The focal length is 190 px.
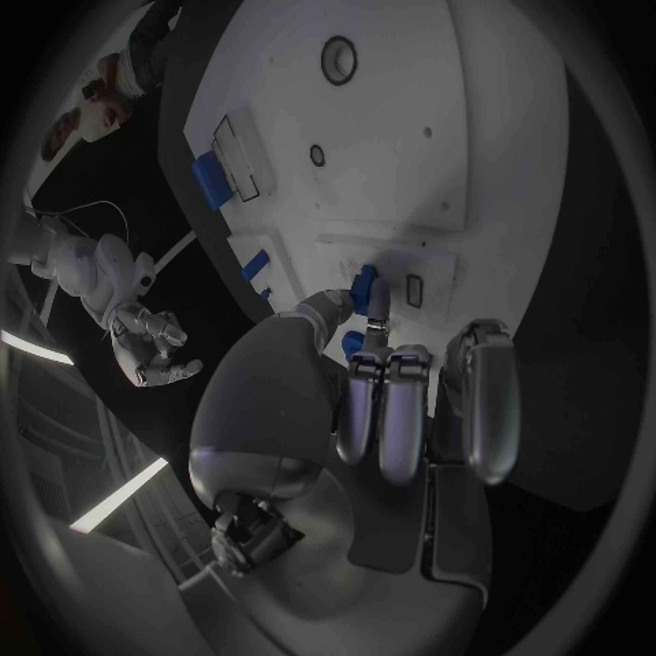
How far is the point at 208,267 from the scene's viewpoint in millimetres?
1140

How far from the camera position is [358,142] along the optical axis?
0.083 m

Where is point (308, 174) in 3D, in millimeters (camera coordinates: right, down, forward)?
(-16, -90, 117)

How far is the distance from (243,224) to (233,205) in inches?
1.13

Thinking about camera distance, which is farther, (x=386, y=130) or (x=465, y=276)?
(x=465, y=276)

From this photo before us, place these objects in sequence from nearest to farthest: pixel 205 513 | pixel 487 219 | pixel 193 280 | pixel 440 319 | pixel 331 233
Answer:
pixel 487 219 < pixel 440 319 < pixel 331 233 < pixel 205 513 < pixel 193 280

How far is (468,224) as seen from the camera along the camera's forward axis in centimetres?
8.0

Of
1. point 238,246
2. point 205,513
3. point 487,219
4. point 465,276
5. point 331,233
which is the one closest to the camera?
point 487,219

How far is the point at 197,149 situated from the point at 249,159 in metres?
0.165

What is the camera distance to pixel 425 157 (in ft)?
0.223

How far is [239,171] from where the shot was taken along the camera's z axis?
142 mm

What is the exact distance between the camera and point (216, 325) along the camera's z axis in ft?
3.824

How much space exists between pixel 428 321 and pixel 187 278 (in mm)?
1456

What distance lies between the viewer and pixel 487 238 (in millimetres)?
76

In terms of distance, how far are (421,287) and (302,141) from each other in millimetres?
115

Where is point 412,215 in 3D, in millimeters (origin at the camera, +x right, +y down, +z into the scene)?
(46, -52, 92)

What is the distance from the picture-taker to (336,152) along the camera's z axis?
94 millimetres

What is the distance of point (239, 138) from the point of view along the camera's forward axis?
0.375 ft

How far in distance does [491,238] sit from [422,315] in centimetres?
6.7

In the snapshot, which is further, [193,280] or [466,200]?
[193,280]

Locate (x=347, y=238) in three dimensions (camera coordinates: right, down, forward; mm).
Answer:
(14, -58, 142)

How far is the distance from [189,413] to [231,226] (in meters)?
1.239

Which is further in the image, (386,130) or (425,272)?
(425,272)
